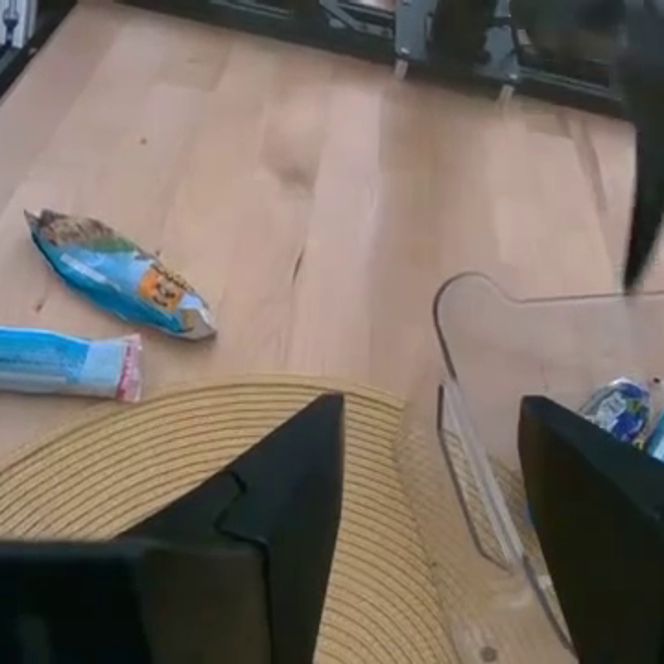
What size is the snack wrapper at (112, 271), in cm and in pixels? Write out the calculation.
Real size ≈ 12.6 cm
Edge pixels: (26, 216), (211, 335)
Size in the image = √((211 - 26)² + (335 - 216)²) = 220 px
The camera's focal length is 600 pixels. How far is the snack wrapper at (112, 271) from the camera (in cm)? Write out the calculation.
Distance = focal length · real size / size in the image = 600 · 12.6 / 220 = 34.4 cm
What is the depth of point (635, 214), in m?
0.209
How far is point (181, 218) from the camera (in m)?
0.395
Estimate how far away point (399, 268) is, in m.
0.413
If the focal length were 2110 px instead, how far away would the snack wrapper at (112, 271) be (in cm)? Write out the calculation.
Distance = focal length · real size / size in the image = 2110 · 12.6 / 220 = 120.8 cm
